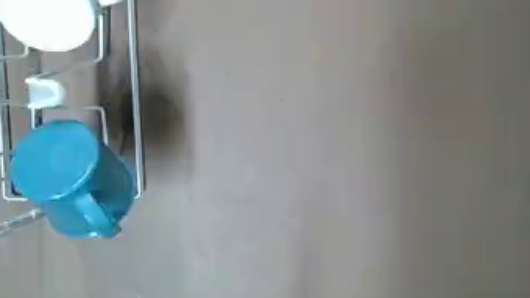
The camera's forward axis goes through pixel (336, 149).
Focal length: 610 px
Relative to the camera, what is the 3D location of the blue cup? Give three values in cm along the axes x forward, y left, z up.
(42.4, 18.6, -2.1)

